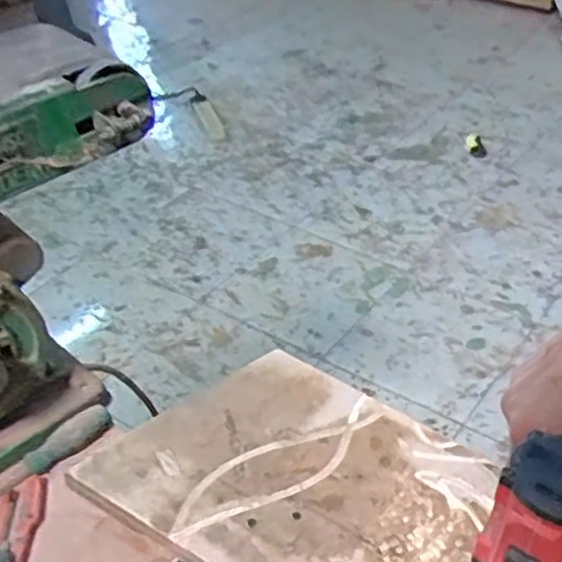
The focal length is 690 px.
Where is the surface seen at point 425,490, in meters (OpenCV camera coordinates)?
(0.123, 0.180, 0.567)

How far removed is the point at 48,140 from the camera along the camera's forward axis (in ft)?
1.94

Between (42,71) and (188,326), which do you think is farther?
(188,326)

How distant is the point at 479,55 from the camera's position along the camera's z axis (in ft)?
8.73

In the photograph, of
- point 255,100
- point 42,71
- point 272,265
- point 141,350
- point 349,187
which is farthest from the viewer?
point 255,100

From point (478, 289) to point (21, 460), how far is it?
4.531 feet

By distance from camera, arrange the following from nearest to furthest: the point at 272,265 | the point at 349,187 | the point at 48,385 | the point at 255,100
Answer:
the point at 48,385
the point at 272,265
the point at 349,187
the point at 255,100

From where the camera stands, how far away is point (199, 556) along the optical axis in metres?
0.49

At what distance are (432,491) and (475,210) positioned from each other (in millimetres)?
1587

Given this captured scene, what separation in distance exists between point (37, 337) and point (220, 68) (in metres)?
2.35

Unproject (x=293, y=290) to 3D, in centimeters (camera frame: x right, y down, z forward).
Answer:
(3.9, 3.0, 186.1)

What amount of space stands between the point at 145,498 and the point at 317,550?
13.7 centimetres

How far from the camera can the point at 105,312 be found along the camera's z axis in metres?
1.86

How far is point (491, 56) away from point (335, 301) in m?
1.39

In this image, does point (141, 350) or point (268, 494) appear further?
point (141, 350)

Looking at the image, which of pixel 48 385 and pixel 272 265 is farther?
pixel 272 265

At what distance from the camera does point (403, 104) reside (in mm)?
2504

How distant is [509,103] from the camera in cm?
249.0

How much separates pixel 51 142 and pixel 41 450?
10.08 inches

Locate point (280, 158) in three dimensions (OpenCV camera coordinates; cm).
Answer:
(1.6, -37.4, 235.1)

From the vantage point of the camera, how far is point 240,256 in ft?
6.57

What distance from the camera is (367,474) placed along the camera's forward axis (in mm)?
579

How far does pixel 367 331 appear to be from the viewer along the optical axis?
1731 mm
